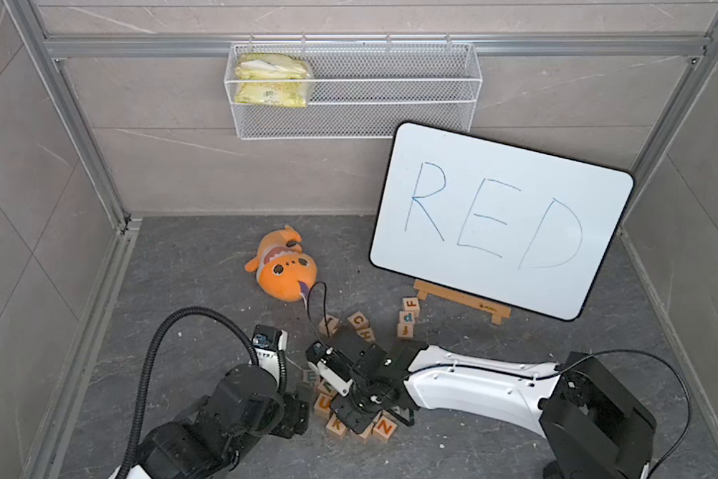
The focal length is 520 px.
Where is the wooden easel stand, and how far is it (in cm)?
(498, 312), 101.4 cm
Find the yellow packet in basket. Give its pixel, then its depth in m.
(278, 81), 0.894 m
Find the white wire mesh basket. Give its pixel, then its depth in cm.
(303, 87), 89.4 cm
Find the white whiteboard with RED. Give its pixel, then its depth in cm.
(458, 212), 97.3 cm
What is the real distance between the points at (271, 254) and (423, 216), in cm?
31.1
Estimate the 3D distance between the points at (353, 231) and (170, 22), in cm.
56.3
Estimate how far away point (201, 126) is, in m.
1.080
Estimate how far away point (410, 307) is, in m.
1.039
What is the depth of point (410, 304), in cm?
104.3
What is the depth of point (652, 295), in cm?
114.9
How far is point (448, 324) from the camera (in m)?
1.049
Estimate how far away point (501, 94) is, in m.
1.022
